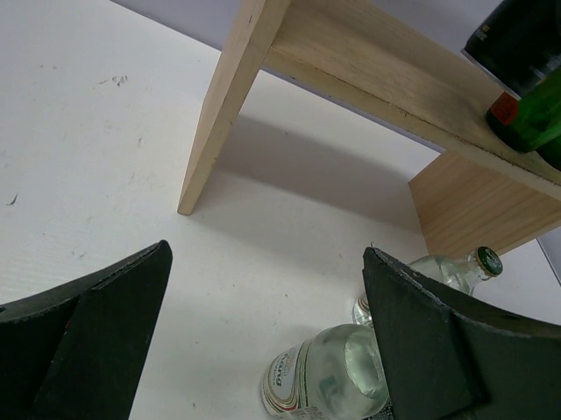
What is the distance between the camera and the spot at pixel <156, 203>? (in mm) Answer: 370
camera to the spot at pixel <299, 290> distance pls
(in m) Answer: 0.391
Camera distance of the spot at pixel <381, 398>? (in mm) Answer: 220
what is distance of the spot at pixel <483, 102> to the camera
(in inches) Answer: 14.6
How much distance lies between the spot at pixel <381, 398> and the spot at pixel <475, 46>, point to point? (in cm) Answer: 23.8
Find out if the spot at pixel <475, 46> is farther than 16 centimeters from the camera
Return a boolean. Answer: true
